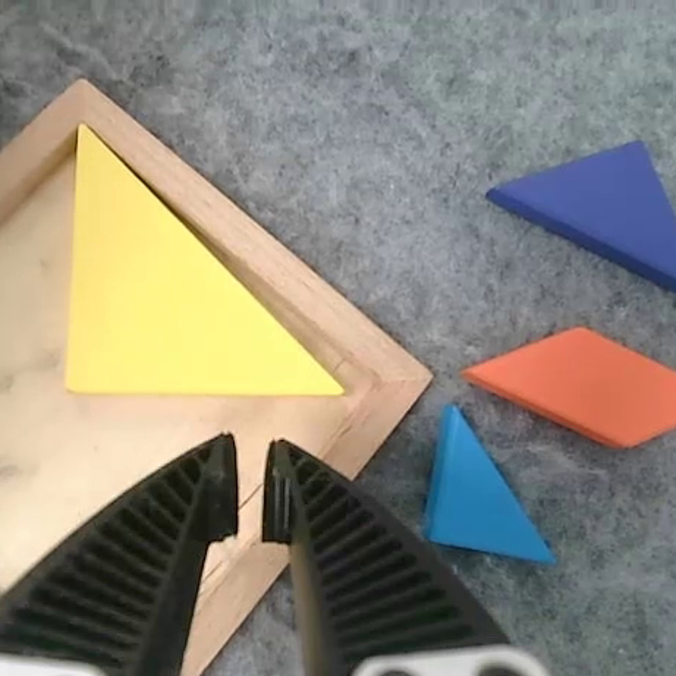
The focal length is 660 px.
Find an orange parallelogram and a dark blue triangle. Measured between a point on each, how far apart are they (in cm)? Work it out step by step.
Orange parallelogram: at (599, 386), depth ~ 17.5 cm
Dark blue triangle: at (604, 213), depth ~ 18.5 cm
Gap across the image ~ 4.8 cm
Depth gap = 18.5 - 17.5 = 1.0 cm
Total distance = sqrt(gap across the image**2 + depth gap**2) = sqrt(4.8**2 + 1.0**2) = 4.9 cm
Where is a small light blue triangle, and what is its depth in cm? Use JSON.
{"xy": [475, 499], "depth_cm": 16.7}
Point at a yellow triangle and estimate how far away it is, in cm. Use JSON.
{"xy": [159, 294], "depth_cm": 16.5}
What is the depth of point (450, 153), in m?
0.19
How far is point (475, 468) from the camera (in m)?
0.17
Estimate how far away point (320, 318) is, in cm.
17.0
